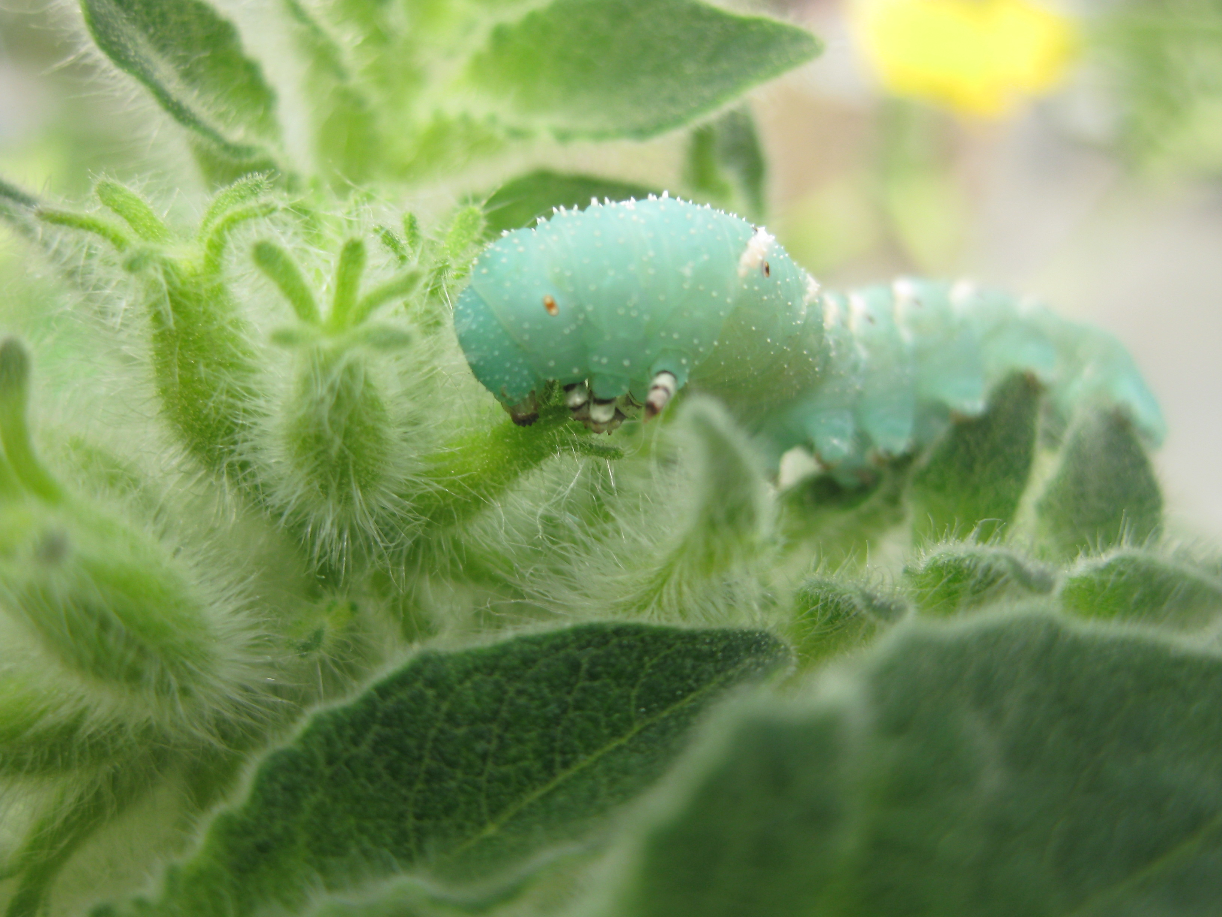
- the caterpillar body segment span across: 1.2 cm.
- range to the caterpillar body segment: 9.7 cm.
